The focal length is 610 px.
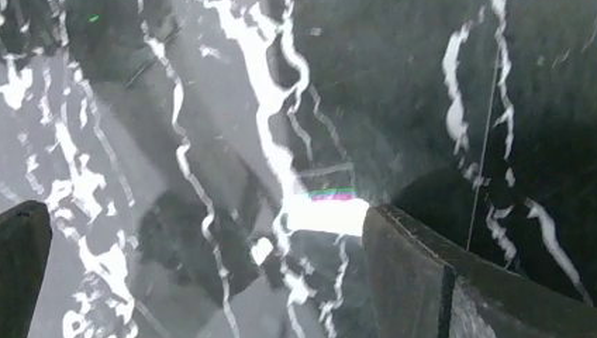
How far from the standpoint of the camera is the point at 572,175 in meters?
0.131

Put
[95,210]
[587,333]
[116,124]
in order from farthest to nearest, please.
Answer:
[95,210] → [116,124] → [587,333]

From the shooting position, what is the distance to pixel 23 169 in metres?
0.252

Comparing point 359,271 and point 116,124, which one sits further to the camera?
point 116,124

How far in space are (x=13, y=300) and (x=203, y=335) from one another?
10.2cm

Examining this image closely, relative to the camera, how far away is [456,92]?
0.139 meters

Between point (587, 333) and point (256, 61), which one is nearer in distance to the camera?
point (587, 333)

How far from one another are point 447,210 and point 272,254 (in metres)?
0.058

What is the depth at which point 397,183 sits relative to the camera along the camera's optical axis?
0.505 feet

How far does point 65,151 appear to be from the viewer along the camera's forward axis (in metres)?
0.230

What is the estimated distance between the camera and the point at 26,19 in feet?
0.721

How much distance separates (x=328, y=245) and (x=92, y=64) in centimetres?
10.4

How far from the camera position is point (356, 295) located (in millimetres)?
171

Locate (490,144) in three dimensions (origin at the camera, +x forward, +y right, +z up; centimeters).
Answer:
(13.8, 4.2, 0.6)

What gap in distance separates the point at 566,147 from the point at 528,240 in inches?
0.90

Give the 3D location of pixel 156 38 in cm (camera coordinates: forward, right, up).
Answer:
(18.5, -4.4, 4.0)

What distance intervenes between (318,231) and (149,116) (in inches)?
2.73

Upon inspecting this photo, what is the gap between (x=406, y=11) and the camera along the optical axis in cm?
14.0

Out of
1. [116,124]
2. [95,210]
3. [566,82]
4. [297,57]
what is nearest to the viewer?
[566,82]

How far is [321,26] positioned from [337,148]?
0.104 feet

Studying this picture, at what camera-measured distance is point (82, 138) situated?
0.727ft

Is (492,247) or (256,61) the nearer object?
(492,247)

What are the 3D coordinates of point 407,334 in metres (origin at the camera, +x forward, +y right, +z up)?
(0.119, 0.020, -0.031)
